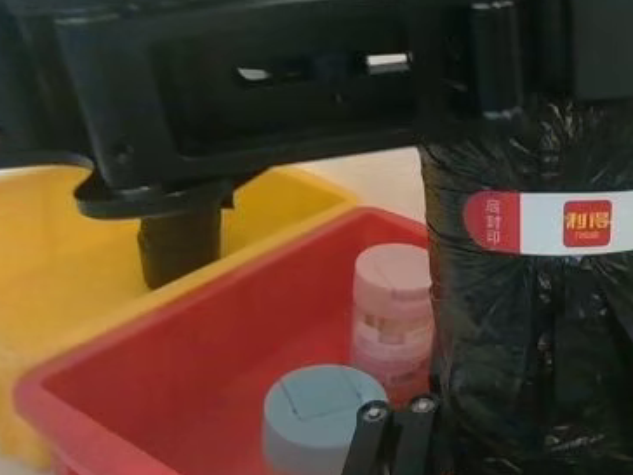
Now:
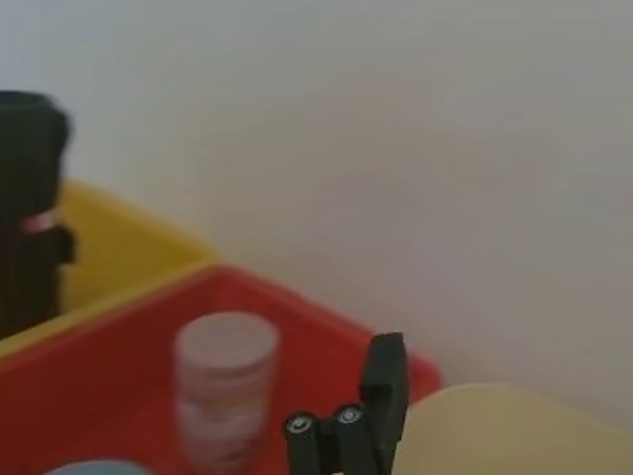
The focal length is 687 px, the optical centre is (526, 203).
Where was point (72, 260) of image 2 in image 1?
[227, 204]
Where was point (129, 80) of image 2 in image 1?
hidden
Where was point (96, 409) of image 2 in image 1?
[272, 338]
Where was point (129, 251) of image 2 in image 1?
[272, 199]
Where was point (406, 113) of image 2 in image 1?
hidden
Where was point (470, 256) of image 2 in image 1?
hidden
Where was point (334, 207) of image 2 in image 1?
hidden
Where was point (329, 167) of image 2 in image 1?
hidden
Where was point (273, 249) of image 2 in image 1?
[400, 196]
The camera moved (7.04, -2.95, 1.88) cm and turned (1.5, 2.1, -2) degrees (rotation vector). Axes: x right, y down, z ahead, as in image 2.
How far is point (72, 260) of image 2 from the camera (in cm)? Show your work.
In image 1: (227, 204)
Lens distortion: too large to triangulate
Depth by eye ≈ 41.8 cm
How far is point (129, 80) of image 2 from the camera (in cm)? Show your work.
In image 1: hidden, so can't triangulate
Depth by eye ≈ 52.2 cm
